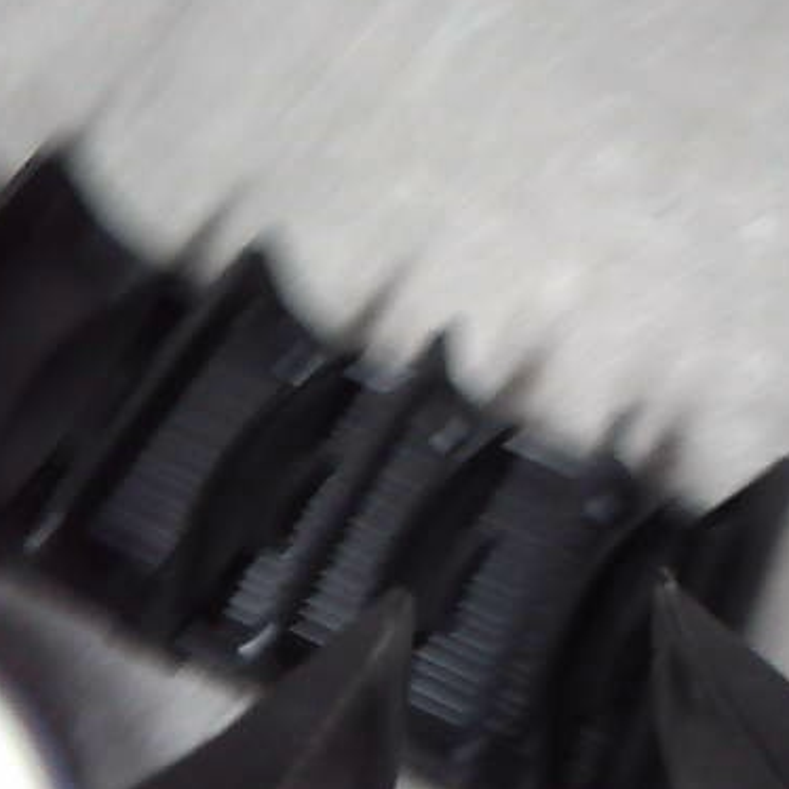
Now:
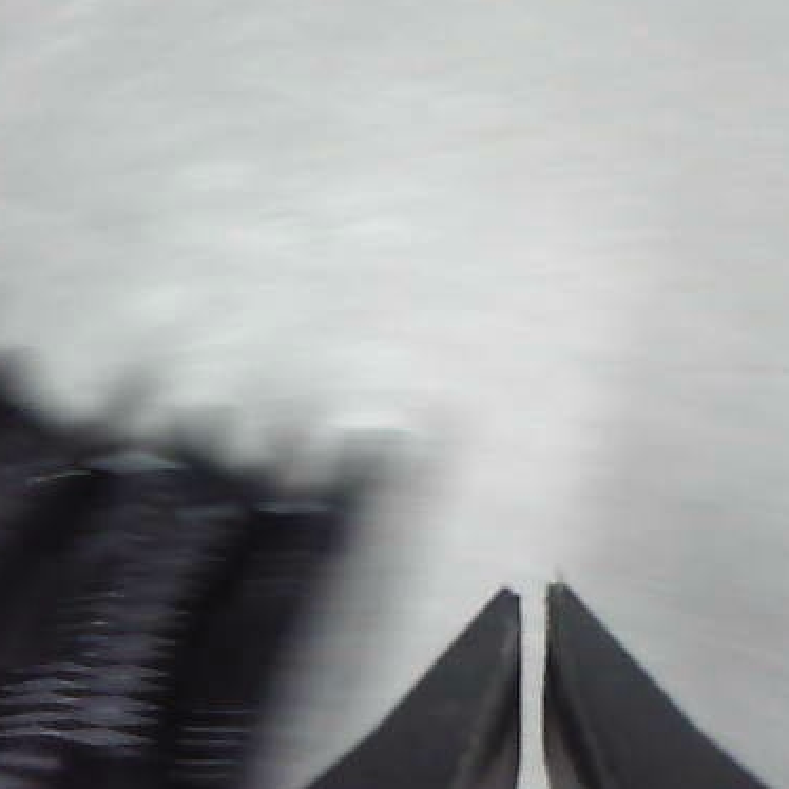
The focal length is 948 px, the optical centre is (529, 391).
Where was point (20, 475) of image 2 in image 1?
[445, 446]
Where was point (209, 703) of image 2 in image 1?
[605, 708]
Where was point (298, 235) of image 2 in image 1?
[701, 227]
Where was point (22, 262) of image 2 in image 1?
[441, 234]
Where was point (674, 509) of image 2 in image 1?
out of view
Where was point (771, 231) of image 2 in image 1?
out of view
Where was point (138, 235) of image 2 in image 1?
[547, 216]
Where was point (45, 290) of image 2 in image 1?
[460, 263]
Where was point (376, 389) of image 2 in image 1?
[775, 399]
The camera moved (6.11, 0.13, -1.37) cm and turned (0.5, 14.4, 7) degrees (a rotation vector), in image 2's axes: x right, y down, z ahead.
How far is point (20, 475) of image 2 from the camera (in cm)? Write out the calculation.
In image 1: (445, 446)
Lens distortion: small
With the camera's turn undone = (445, 446) rotated by (-0.5, -14.4, -7) degrees = (203, 483)
Parallax in x = 203 − 20 = 183 px
Pixels from centre = 203 − 529 = -326 px
Depth = (focal length × move right − pixels from centre × move ahead) / parallax = (948 × 6.11 − (-326) × (-1.37)) / 183 = (5792.28 − 446.62) / 183 = 5345.66 / 183 = 29.2 cm
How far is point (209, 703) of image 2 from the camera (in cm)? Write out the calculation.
In image 1: (605, 708)
Lens distortion: small
With the camera's turn undone = (605, 708) rotated by (-0.5, -14.4, -7) degrees = (405, 722)
Parallax in x = 405 − 209 = 196 px
Pixels from centre = 405 − 529 = -124 px
Depth = (focal length × move right − pixels from centre × move ahead) / parallax = (948 × 6.11 − (-124) × (-1.37)) / 196 = (5792.28 − 169.88) / 196 = 5622.4 / 196 = 28.7 cm
